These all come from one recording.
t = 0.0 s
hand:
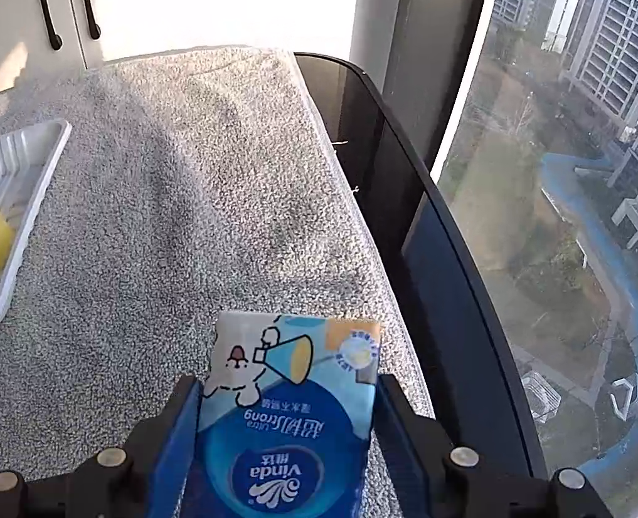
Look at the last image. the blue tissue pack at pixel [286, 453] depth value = 9cm
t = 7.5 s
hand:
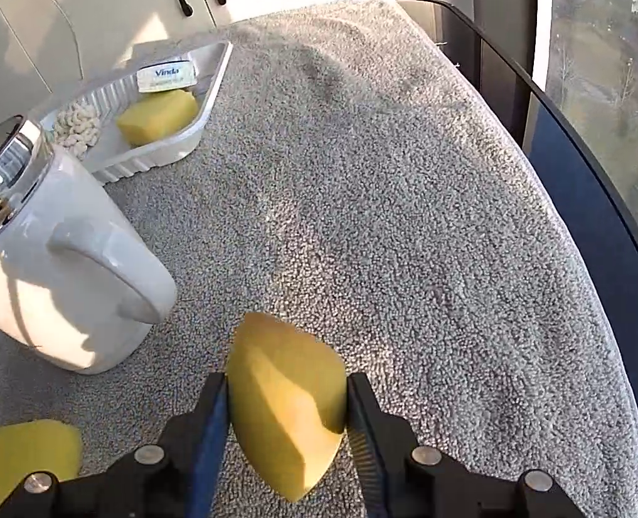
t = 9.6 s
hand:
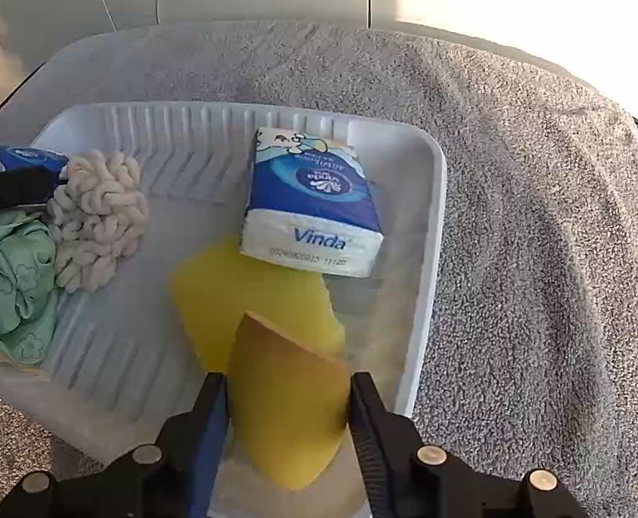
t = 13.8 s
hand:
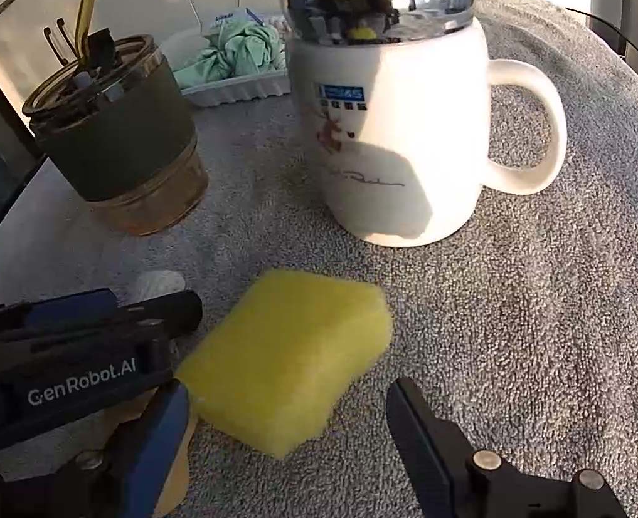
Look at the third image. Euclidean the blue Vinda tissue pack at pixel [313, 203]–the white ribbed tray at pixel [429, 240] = 5cm
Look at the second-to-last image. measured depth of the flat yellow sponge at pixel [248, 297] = 15cm
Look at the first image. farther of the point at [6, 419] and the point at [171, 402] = the point at [6, 419]
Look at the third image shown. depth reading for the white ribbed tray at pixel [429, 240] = 16cm
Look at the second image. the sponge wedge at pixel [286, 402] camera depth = 10cm
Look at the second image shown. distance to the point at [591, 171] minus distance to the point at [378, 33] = -16cm
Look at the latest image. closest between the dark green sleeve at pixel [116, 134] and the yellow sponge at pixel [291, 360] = the yellow sponge
